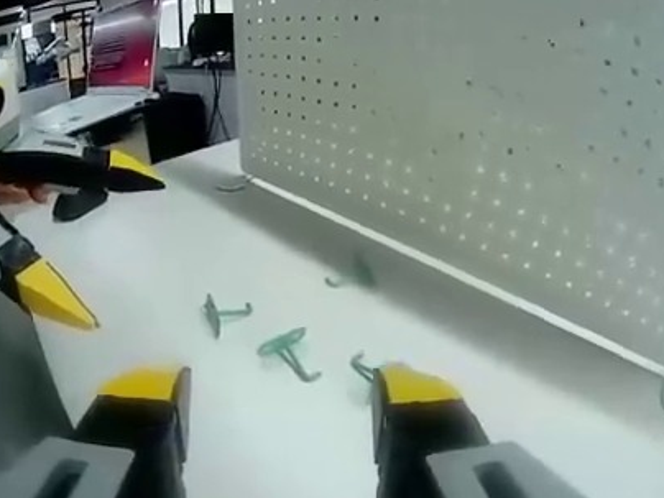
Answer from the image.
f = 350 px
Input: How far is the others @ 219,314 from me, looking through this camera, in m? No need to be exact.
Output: approximately 0.30 m
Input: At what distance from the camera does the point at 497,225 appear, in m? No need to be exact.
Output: approximately 0.32 m
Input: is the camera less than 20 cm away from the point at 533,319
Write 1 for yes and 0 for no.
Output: 0
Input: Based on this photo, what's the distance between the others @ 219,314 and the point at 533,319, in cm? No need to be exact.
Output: approximately 32 cm
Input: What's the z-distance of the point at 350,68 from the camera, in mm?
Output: approximately 344 mm
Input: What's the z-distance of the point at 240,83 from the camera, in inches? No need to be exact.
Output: approximately 18 in
